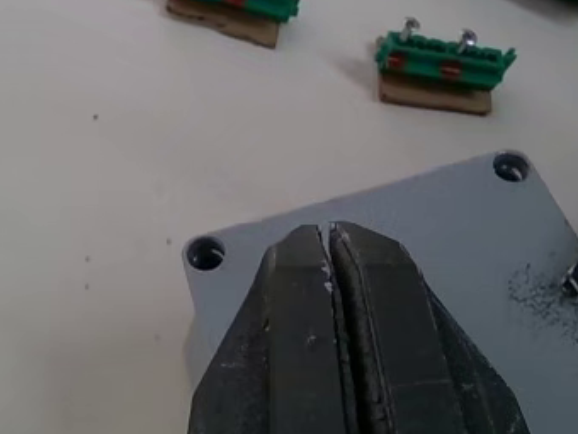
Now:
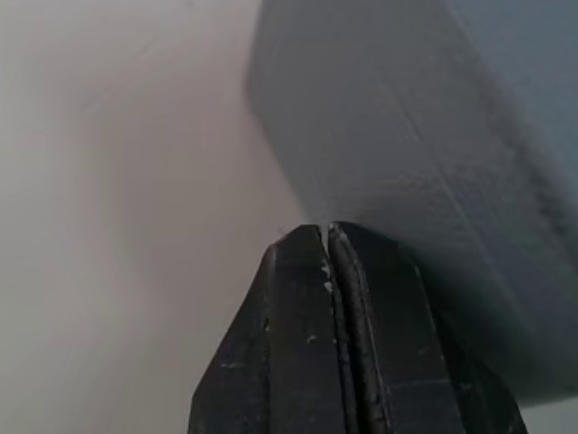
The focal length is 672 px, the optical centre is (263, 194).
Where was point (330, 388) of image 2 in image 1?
on the gripper
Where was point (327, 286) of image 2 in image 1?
on the gripper
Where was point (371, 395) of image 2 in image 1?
on the gripper
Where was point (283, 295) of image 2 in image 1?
on the gripper
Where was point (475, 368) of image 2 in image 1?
on the gripper
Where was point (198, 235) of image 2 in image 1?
out of view
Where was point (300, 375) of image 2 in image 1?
on the gripper
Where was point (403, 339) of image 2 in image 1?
on the gripper
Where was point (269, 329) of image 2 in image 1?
on the gripper
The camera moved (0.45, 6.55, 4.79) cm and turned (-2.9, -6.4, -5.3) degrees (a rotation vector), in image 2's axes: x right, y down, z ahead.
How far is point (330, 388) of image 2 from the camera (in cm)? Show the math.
Match in image 1: it moves with the camera, so can't triangulate
Depth ≈ 6.2 cm
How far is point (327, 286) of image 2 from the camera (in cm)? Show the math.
Match in image 1: it moves with the camera, so can't triangulate
Depth ≈ 7.6 cm
